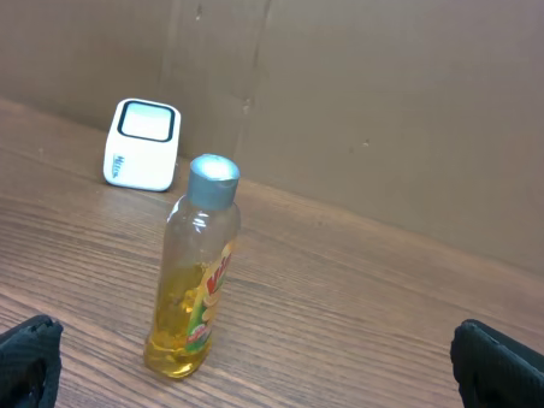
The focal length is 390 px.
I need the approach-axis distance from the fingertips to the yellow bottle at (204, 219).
0.140 meters
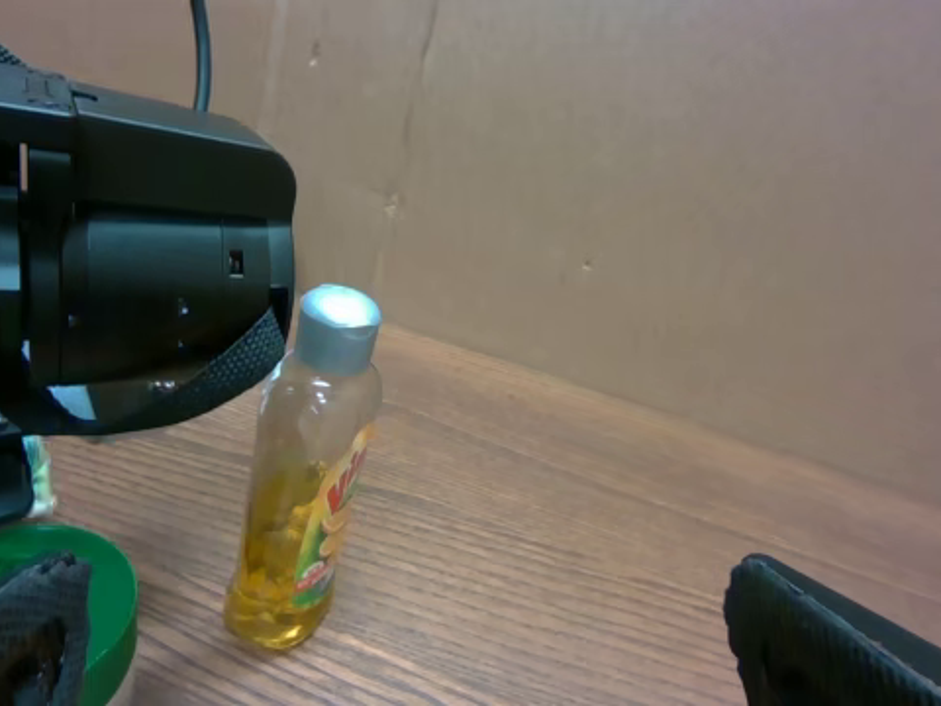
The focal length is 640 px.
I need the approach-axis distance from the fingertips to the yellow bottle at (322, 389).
0.140 meters
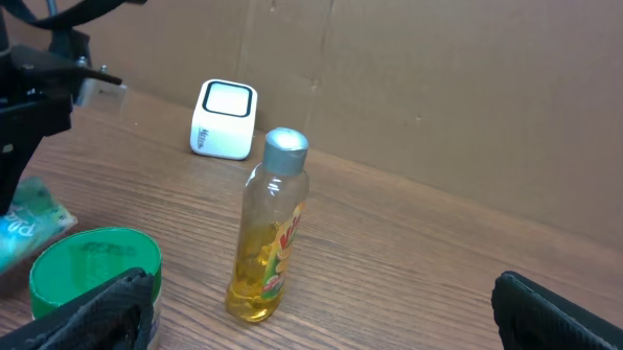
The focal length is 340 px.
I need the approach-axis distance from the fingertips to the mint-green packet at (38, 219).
0.139 meters
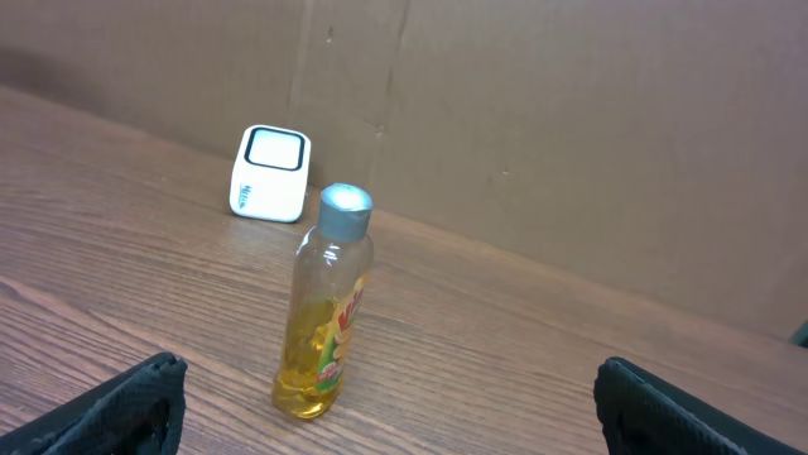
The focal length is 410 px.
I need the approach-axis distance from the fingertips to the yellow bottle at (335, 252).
0.140 meters
